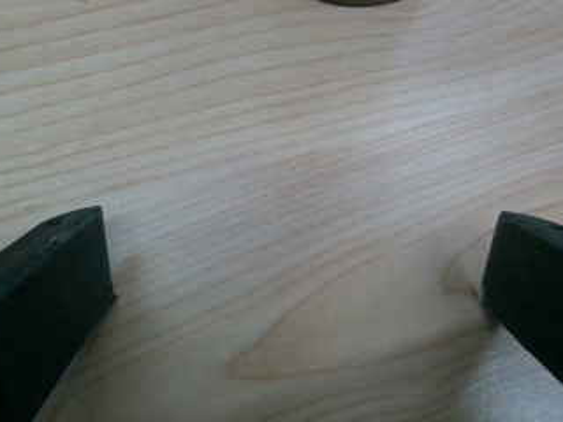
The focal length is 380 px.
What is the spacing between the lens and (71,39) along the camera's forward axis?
13.0 cm

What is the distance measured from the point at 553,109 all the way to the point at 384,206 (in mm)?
68

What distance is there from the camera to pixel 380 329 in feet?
0.310

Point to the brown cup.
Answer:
(358, 2)

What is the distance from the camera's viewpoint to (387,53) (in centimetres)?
13.4

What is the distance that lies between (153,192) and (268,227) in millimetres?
34

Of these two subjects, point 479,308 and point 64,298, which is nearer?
point 64,298

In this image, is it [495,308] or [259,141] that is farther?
[259,141]

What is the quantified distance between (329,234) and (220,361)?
0.043 m

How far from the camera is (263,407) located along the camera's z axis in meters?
0.086

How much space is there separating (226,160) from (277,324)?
4.9 centimetres

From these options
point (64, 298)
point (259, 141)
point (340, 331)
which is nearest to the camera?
point (64, 298)

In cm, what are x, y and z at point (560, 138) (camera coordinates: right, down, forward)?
(8.6, -2.3, 12.2)

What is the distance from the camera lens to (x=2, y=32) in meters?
0.130

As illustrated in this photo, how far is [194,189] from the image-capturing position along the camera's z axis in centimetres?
10.7

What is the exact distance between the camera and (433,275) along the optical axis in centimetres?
10.1

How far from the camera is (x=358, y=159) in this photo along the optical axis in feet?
0.377

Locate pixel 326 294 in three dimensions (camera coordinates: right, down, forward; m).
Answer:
(0.011, 0.021, 0.097)
